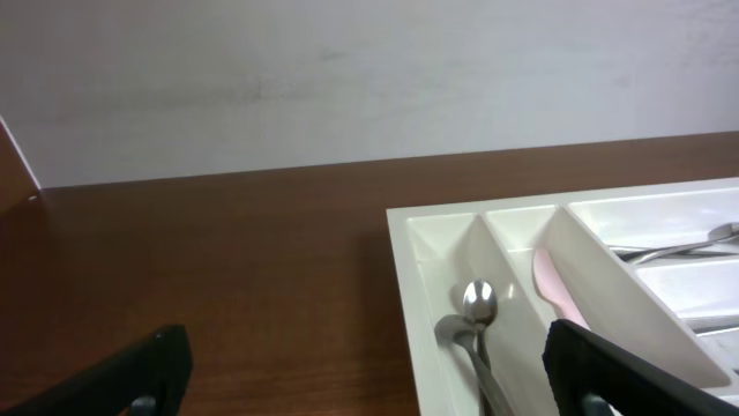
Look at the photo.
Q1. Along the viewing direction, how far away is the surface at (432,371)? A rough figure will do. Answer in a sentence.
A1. The range from the camera to the surface at (432,371) is 23 centimeters.

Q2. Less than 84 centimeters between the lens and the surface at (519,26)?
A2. yes

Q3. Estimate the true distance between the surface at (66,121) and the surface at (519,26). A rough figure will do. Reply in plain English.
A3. Straight-line distance, the surface at (66,121) to the surface at (519,26): 70 centimeters.

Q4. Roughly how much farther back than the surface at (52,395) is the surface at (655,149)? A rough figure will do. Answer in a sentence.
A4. The depth gap between the surface at (52,395) and the farther surface at (655,149) is 52 centimeters.

